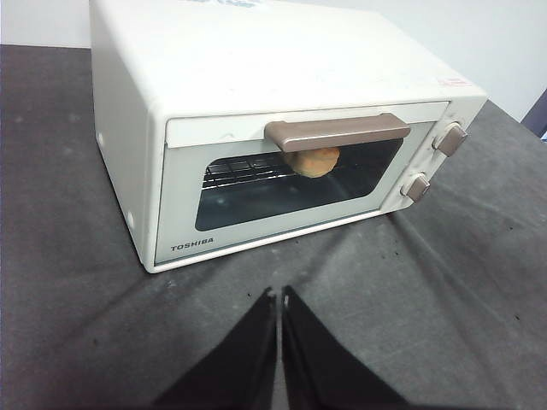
> Determine whether the surface at (386, 366) or the surface at (371, 242) is closer to the camera.
The surface at (386, 366).
> Between the surface at (371, 242) and the surface at (164, 171), how far is it?
31.1 centimetres.
> Which is the more faraway one, the surface at (453, 37) or the surface at (402, 383)?
The surface at (453, 37).
> What's the range from the camera to the surface at (164, 171)?
28.1 centimetres.
